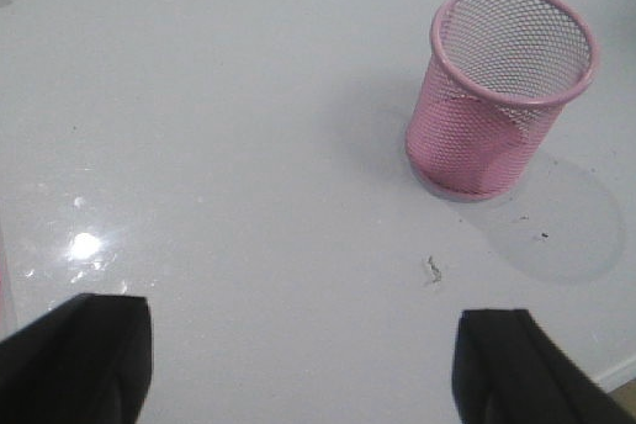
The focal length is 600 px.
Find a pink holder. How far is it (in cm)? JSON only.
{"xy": [513, 52], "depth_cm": 36.3}
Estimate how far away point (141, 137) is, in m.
0.400
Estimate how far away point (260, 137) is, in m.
0.404
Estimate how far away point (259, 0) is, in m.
0.470
